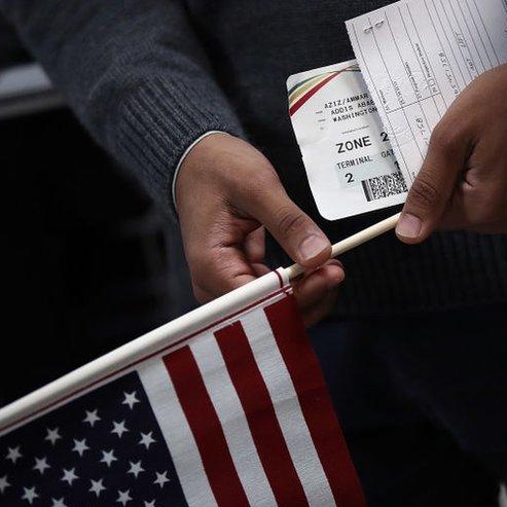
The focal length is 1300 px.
Query: Please determine how far apart the sweater cuff at column 168, row 129 and the white flag pole at column 205, row 320 are. Give it in inches. Just the number.
Result: 4.4
Query: Where along the depth axis is the sweater cuff at column 168, row 129, counting from the camera, in inches? Just the number.
Result: 28.5
Query: How far is the paper document at column 342, row 143 from where the picture was taken, in inches? Just the number.
Result: 27.6
Query: Please tell me the depth of the white flag pole at column 205, row 320 as seen from the camera. Give it in inches. Just the number.
Result: 27.2
Query: How far does the small american flag lie from the point of view of this shot, in inches? Just the number.
Result: 28.0
Query: the camera and pixel column 210, row 110 more than 10 inches apart?
Result: Yes
Query: Range to pixel column 138, row 477, in inches? Just the number.
Result: 28.0
